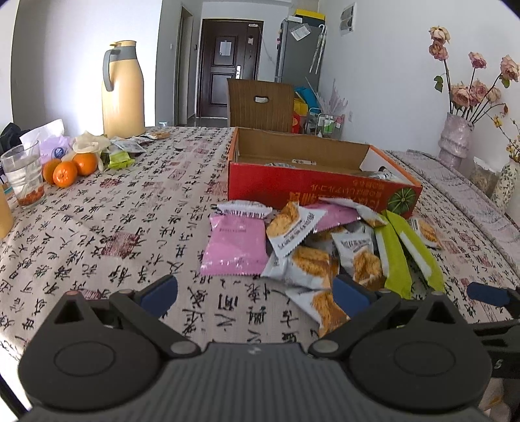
(1) How wide is the pink packet at (235, 251), so I know how far to open the claw (centimetres)?
Solution: ~6.2 cm
(2) Give me the range from the camera to the cardboard box at (253, 180). (Unit: centimetres)
Solution: ~33.3 cm
